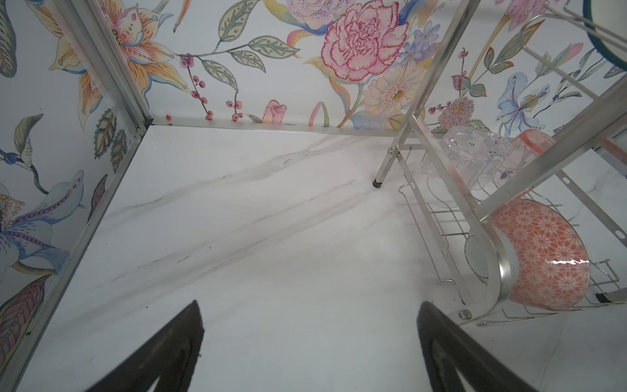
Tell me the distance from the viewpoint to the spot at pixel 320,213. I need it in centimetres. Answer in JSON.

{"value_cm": 37.1}

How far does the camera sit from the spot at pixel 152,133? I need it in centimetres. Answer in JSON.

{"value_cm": 42.3}

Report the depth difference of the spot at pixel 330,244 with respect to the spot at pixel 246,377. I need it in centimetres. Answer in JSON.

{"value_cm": 10.3}

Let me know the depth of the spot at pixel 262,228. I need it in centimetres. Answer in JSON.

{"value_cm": 34.1}

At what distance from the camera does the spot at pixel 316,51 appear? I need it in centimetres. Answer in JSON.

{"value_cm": 41.7}

